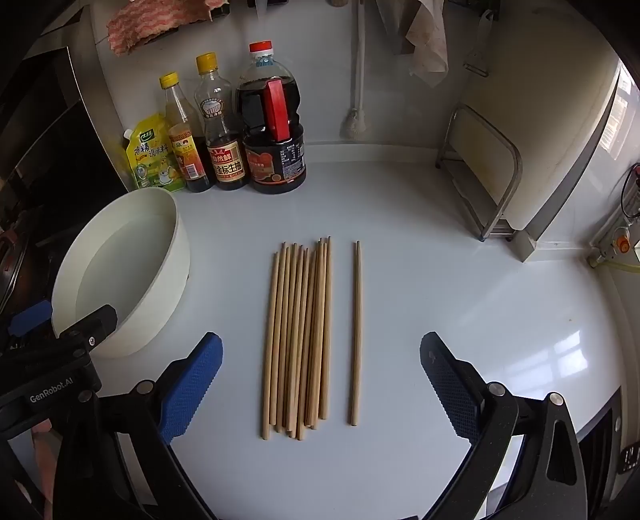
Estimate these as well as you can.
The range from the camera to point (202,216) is 39 cm.
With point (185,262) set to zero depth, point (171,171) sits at 11 cm.
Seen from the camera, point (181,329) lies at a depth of 28 cm.
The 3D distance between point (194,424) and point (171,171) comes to 46 cm.
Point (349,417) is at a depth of 22 cm.
